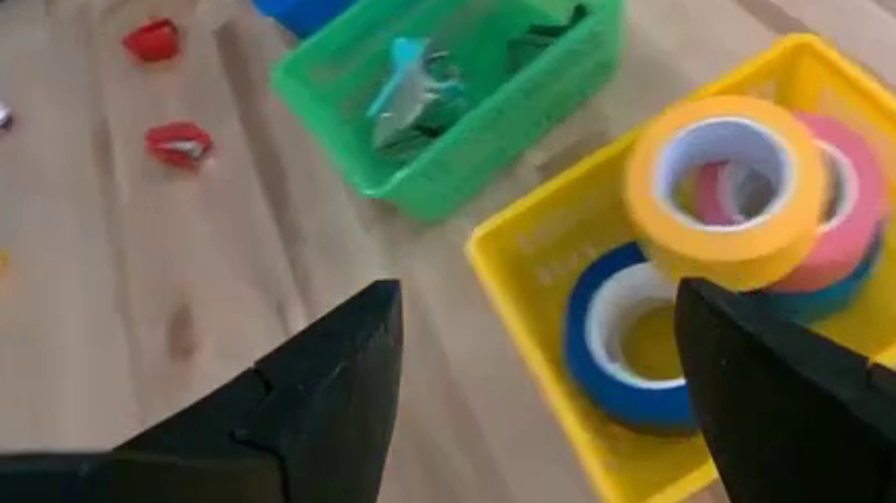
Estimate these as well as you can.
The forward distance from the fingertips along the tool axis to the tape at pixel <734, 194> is 4.8 in.
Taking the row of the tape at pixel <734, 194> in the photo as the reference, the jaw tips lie below it.
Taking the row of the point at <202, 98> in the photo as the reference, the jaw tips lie below it.
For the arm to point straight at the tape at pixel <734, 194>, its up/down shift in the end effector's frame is 1.1 in down.
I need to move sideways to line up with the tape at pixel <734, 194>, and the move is 3.0 in right.
